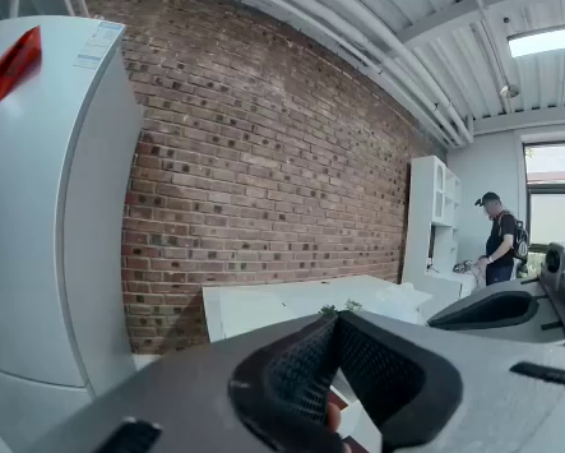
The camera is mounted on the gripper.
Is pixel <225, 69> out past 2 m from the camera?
No
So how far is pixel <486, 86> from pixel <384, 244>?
~2.408 m
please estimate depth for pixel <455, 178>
~1.830 m
